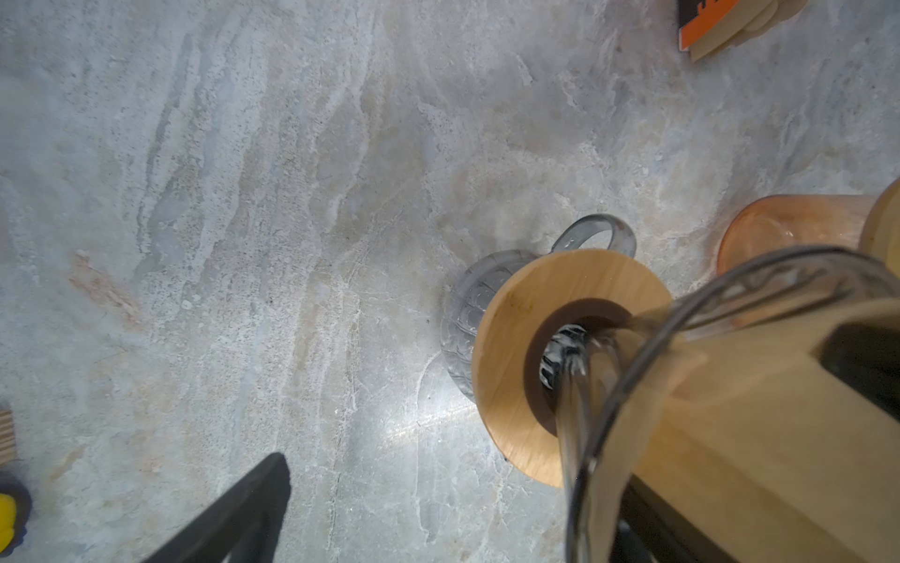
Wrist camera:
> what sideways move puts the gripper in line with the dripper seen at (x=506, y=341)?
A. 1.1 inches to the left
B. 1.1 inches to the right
B
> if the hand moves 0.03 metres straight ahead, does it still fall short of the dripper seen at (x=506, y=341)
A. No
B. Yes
B
